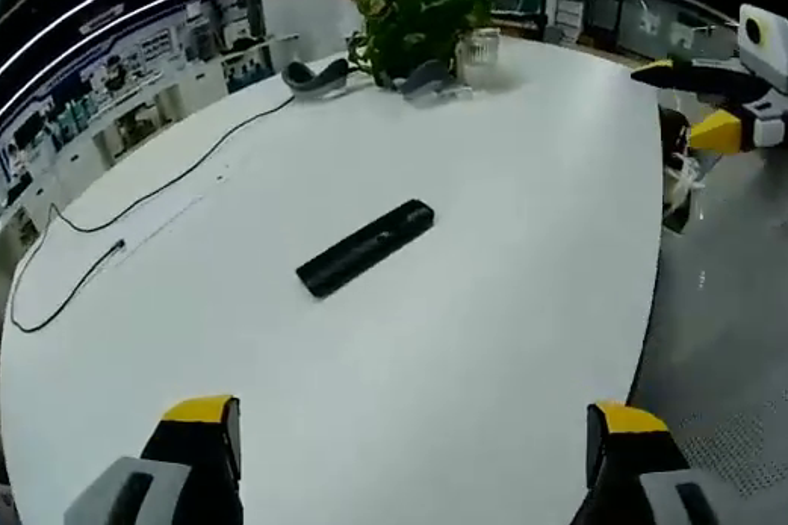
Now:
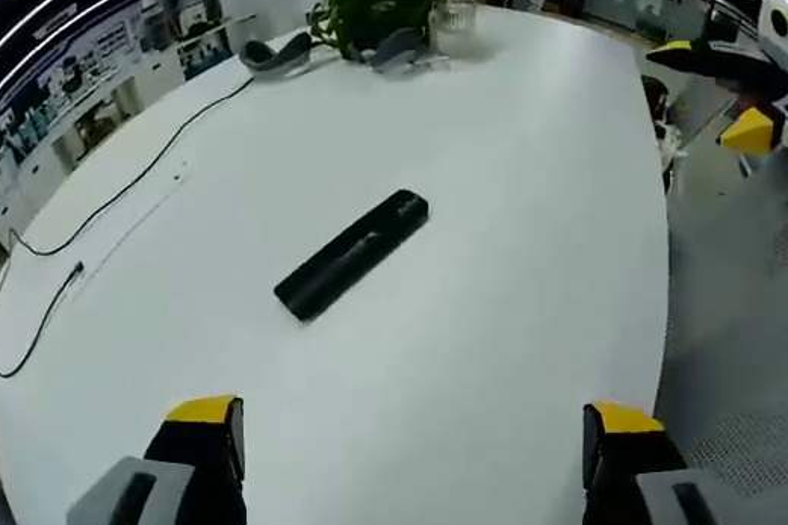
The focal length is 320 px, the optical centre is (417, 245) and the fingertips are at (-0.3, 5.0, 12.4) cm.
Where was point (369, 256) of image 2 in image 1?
[381, 249]
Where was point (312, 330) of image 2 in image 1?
[326, 307]
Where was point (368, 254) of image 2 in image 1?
[380, 248]
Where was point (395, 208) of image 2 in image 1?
[405, 214]
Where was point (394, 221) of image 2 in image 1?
[404, 224]
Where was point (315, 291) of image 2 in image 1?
[331, 274]
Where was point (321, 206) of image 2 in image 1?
[344, 210]
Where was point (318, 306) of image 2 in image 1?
[333, 284]
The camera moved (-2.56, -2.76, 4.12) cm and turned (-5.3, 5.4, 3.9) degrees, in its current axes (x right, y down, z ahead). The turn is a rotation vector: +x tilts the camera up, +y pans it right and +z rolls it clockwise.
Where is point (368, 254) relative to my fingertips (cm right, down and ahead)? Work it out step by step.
In image 1: (380, 248)
Lens distortion: small
Without the rotation = (380, 248) rotated by (5.3, -5.4, -3.9) degrees = (348, 222)
Parallax in y = 222 - 254 = -32 px
Pixels from centre = 222 - 245 = -23 px
Depth = (focal length × move down - pixels from centre × move ahead) / parallax = (320 × (-2.76) - (-23) × 4.12) / (-32) = (-883.2 - (-94.76)) / (-32) = -788.44 / (-32) = 24.6 cm
Right of the camera = (x - centre x) × depth / focal length = (368 - 417) × 24.6 / 320 = -3.8 cm
Down from the camera = (y - centre y) × depth / focal length = (254 - 245) × 24.6 / 320 = 0.7 cm
Offset = (right, down, depth) - fingertips = (-3.8, 0.7, 24.6) - (-0.3, 5.0, 12.4) = (-3.5, -4.3, 12.2) cm
Between the fingers? no
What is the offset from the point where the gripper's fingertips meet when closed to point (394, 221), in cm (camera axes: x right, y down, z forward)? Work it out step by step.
In image 1: (404, 224)
Lens distortion: small
Without the rotation = (404, 224) rotated by (5.3, -5.4, -3.9) degrees = (371, 196)
Parallax in y = 196 - 221 = -25 px
Pixels from centre = 196 - 245 = -49 px
Depth = (focal length × move down - pixels from centre × move ahead) / parallax = (320 × (-2.76) - (-49) × 4.12) / (-25) = (-883.2 - (-201.88)) / (-25) = -681.32 / (-25) = 27.3 cm
Right of the camera = (x - centre x) × depth / focal length = (394 - 417) × 27.3 / 320 = -2.0 cm
Down from the camera = (y - centre y) × depth / focal length = (221 - 245) × 27.3 / 320 = -2.0 cm
Offset = (right, down, depth) - fingertips = (-2.0, -2.0, 27.3) - (-0.3, 5.0, 12.4) = (-1.7, -7.0, 14.9) cm
Between the fingers? no
